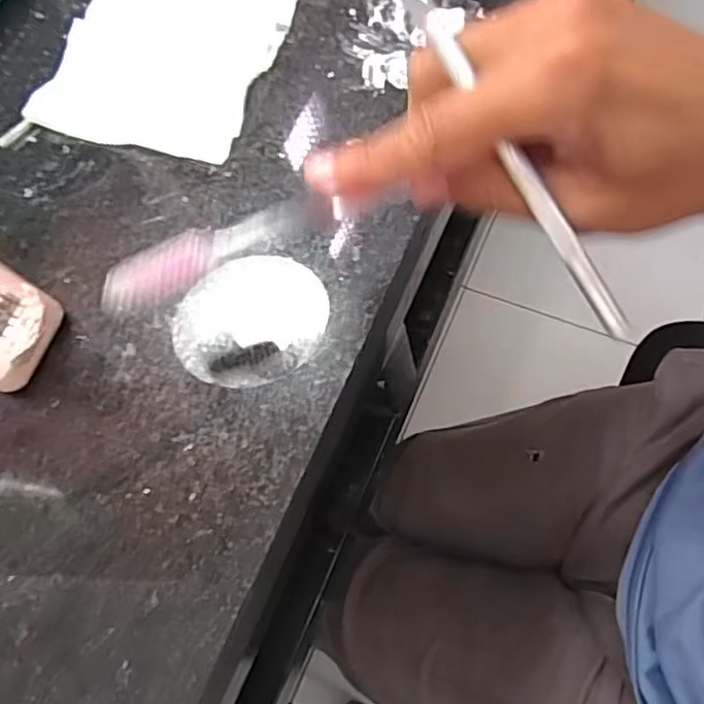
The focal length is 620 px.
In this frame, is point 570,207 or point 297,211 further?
point 297,211

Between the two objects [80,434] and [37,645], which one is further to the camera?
[80,434]

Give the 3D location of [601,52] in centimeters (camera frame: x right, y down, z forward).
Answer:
(7.2, -8.3, 17.2)

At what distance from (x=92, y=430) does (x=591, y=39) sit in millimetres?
220

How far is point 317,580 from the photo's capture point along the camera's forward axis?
0.347 m

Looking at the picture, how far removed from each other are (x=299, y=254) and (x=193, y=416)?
0.079 m

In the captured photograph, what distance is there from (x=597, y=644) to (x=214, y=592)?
302 millimetres

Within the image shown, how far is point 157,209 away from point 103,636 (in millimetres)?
172

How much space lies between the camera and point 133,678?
219mm

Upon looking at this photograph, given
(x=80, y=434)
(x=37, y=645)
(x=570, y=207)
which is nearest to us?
(x=570, y=207)

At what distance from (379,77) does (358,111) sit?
21 mm

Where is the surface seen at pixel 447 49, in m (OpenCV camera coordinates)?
(0.032, -0.094, 0.200)

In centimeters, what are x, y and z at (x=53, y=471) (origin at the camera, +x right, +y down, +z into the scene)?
(-11.0, 4.7, 25.2)

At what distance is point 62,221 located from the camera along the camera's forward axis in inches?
11.60

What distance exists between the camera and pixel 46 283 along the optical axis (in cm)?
28.4

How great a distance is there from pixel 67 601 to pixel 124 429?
0.064 metres

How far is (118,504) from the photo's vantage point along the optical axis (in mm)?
243

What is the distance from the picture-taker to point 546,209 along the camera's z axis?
7.86 inches

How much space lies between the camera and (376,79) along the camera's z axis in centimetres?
29.4

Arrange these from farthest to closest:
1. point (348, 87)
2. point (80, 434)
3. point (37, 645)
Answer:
1. point (348, 87)
2. point (80, 434)
3. point (37, 645)

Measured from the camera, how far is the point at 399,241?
26.2cm

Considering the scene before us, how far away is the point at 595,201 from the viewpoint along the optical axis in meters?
0.198

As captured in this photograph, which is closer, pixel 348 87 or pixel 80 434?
pixel 80 434
